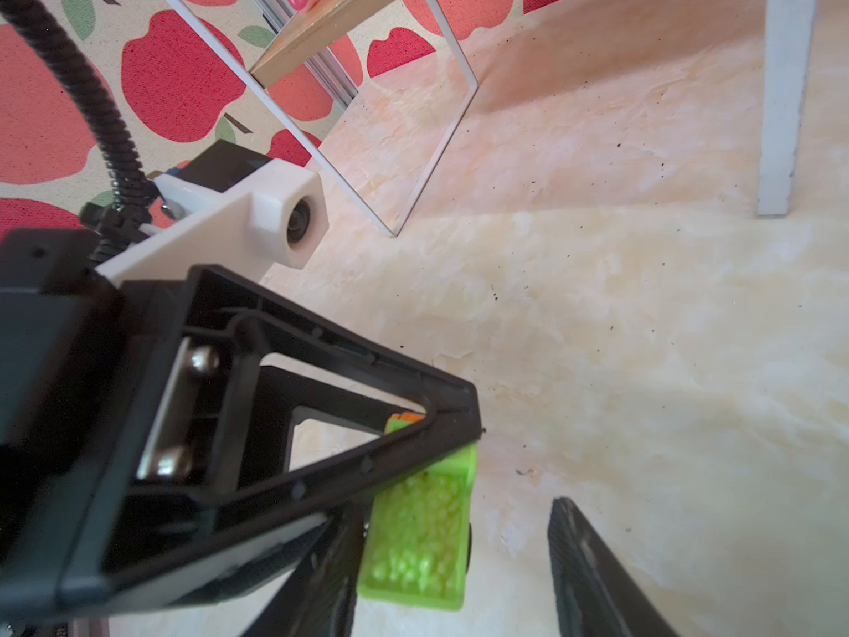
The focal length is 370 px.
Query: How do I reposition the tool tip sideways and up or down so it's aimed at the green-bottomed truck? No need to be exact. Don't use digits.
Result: One centimetre left, then zero centimetres down.
